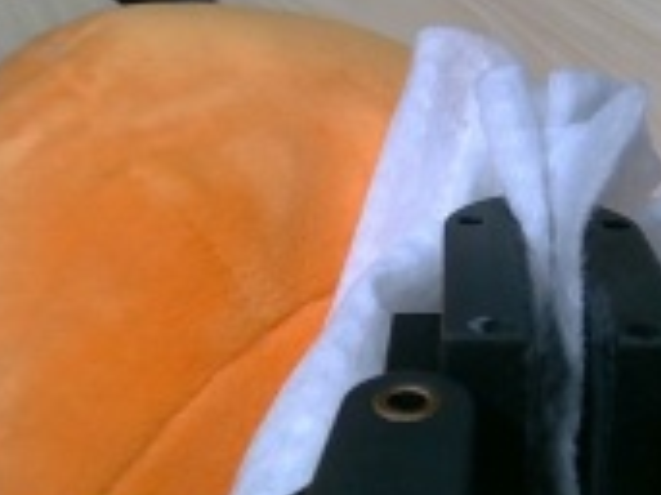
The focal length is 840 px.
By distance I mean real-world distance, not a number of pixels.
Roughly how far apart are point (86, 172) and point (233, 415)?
1.97 inches

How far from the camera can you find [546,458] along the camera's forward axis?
0.083m

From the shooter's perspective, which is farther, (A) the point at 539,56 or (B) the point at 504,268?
(A) the point at 539,56

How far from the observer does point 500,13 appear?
0.893ft

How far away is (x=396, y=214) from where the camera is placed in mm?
110

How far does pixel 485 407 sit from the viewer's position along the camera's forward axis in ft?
0.241

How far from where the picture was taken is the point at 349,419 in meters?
0.067

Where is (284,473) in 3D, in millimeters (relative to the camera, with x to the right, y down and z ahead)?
(-4, 23, 87)

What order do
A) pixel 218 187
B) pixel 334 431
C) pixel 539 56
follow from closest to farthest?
pixel 334 431
pixel 218 187
pixel 539 56

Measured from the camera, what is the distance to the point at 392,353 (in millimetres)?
85

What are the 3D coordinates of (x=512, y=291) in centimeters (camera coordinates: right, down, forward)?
(1.7, 0.4, 7.9)

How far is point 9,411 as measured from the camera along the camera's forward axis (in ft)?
0.414

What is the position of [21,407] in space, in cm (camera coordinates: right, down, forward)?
(-4.2, 2.2, 12.6)

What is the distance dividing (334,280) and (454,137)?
30 millimetres

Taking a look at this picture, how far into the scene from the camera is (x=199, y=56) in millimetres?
133

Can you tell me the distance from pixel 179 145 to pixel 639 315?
8.1 centimetres

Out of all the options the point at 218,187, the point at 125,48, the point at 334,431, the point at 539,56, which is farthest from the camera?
the point at 539,56

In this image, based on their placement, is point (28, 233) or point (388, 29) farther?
point (388, 29)

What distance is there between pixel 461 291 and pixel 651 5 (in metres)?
0.205

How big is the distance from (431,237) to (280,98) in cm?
3.6

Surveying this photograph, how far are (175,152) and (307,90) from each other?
0.022 m

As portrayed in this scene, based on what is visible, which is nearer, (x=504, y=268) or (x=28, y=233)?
(x=504, y=268)

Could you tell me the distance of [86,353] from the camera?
0.128 metres
